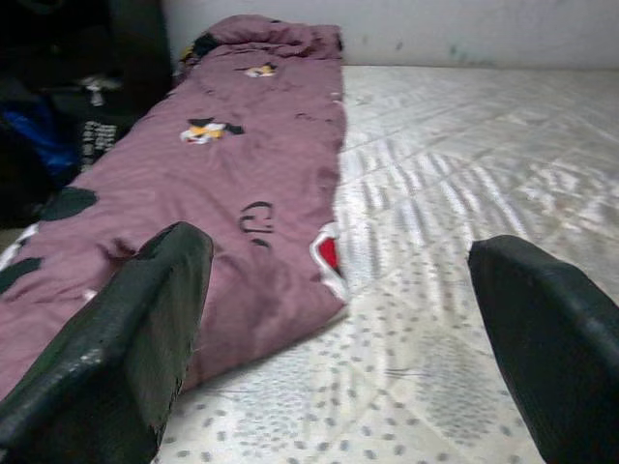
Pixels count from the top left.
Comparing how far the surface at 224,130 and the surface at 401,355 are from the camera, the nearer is the surface at 401,355.
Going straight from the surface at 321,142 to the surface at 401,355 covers 444 mm.
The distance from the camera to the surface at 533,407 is 77 mm.
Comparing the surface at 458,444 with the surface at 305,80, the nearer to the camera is the surface at 458,444.
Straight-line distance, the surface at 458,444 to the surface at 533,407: 268 mm.
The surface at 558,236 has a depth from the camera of 529 mm.
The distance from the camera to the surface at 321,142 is 711 mm.
